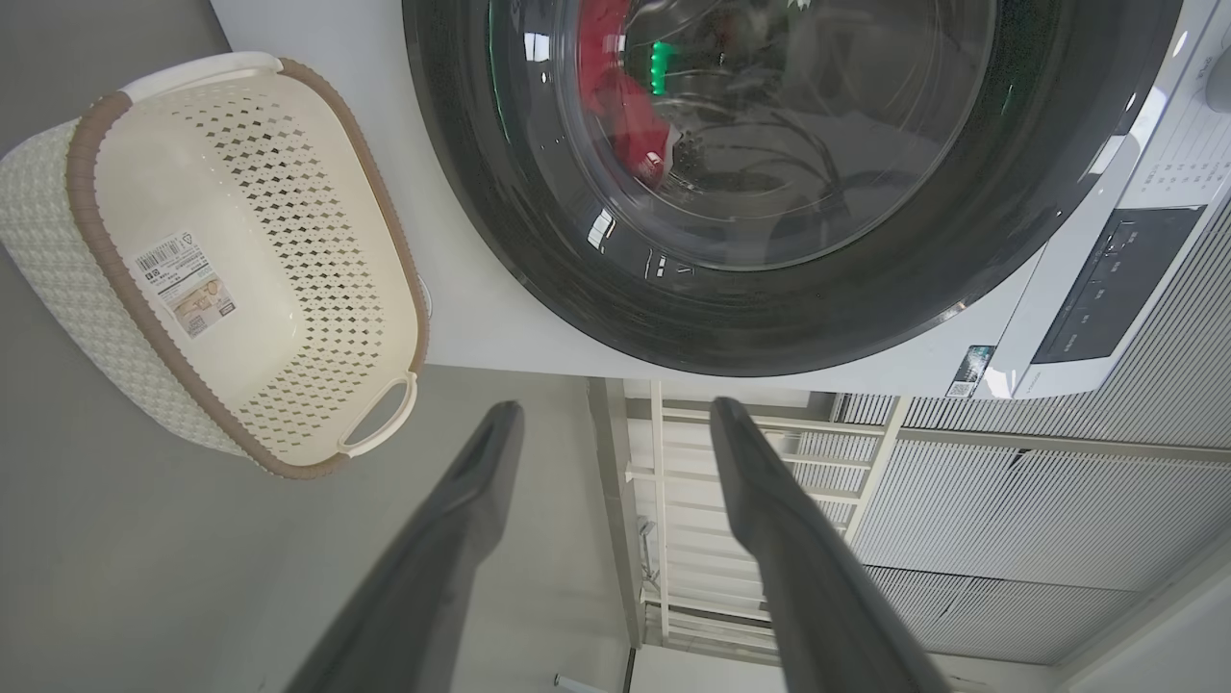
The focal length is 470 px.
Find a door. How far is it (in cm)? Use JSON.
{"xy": [480, 192], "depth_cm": 39.6}
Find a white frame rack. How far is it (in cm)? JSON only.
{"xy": [660, 500], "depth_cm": 215.7}
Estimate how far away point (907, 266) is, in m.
0.376
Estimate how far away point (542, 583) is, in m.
1.376
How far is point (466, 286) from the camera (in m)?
0.520
